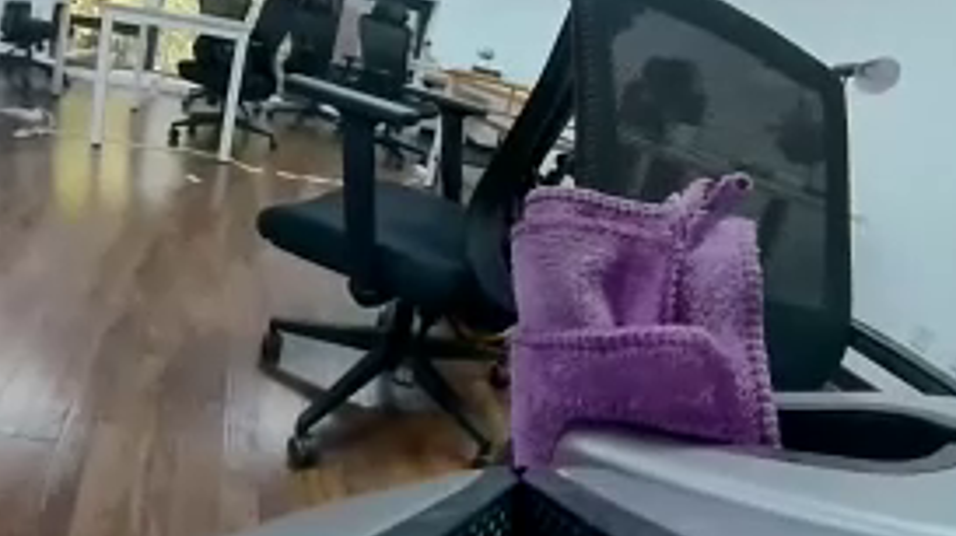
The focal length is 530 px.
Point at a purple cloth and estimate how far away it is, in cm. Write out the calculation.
Pixel: (639, 303)
Edge pixels: (521, 329), (761, 307)
Span in pixels = sqrt((761 - 521)**2 + (329 - 307)**2) = 241 px
Physical span ~ 6.2 cm
Depth = focal length * physical span / span in pixels = 530 * 6.2 / 241 = 13.6 cm
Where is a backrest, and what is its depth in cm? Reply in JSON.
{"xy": [688, 92], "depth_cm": 49.4}
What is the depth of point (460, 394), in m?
1.350
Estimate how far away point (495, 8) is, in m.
5.042
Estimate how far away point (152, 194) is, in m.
2.046
